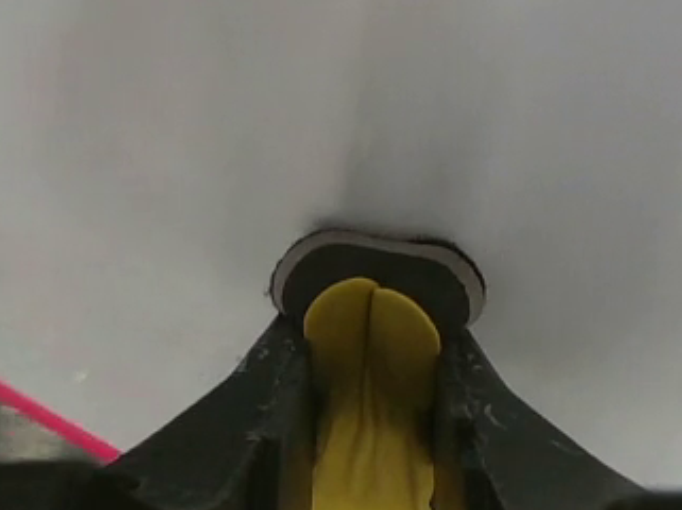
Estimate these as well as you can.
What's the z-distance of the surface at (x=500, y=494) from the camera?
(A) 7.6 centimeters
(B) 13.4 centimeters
A
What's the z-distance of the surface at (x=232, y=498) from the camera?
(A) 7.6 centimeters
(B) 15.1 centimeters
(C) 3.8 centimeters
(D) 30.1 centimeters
A
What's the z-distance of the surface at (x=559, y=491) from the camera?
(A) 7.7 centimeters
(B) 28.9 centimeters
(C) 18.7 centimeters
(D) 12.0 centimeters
A
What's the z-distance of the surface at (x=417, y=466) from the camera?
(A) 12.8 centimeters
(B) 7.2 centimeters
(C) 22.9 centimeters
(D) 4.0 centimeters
A
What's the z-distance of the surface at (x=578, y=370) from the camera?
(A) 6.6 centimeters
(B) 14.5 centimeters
B
